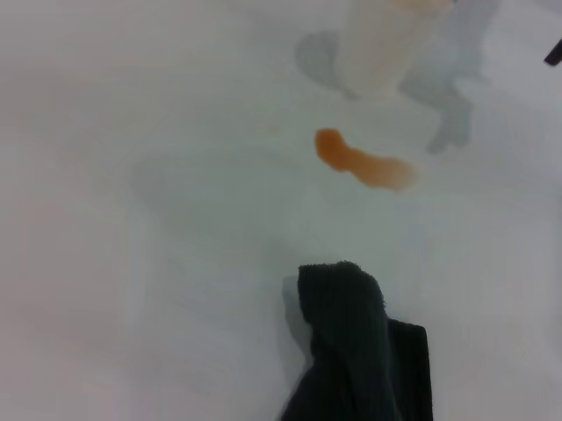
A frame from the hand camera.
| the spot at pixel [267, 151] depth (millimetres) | 352 |
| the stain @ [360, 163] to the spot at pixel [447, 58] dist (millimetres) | 162 |
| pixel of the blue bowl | Not in the image. |
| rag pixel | [360, 351] |
